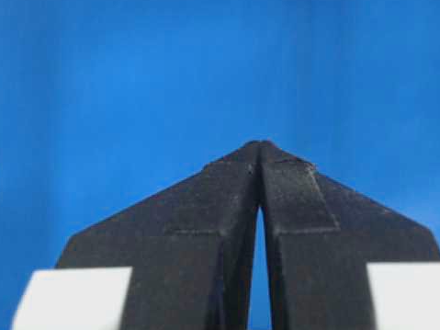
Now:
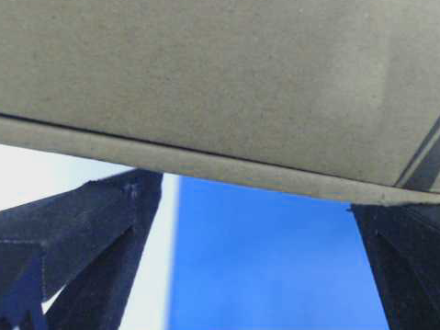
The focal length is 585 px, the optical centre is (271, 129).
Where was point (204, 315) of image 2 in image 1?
[29, 62]
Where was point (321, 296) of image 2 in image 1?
[142, 24]
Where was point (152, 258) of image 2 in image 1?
out of view
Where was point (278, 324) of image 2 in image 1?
[105, 59]
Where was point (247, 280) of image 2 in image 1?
[67, 20]
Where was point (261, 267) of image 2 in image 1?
[79, 3]
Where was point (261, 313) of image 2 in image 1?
[86, 50]
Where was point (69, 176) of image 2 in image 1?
out of view
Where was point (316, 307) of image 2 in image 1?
[139, 35]
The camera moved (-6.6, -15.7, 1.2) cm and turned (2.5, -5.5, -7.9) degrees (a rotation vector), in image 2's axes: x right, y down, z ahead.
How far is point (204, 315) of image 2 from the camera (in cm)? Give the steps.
In image 1: (29, 62)
Lens distortion: small
Without the rotation = (29, 62) rotated by (-2.5, 5.5, 7.9) degrees = (103, 62)
Parallax in y = 62 - 315 = -253 px
Pixels from centre = 62 - 129 = -67 px
Depth = (focal length * move down - pixels from centre * move ahead) / parallax = (585 * (-15.7) - (-67) * 1.2) / (-253) = (-9184.5 - (-80.4)) / (-253) = -9104.1 / (-253) = 36.0 cm
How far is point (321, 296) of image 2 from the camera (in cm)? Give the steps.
In image 1: (142, 24)
Lens distortion: small
Without the rotation = (142, 24) rotated by (-2.5, 5.5, 7.9) degrees = (214, 39)
Parallax in y = 39 - 296 = -257 px
Pixels from centre = 39 - 129 = -90 px
Depth = (focal length * move down - pixels from centre * move ahead) / parallax = (585 * (-15.7) - (-90) * 1.2) / (-257) = (-9184.5 - (-108)) / (-257) = -9076.5 / (-257) = 35.3 cm
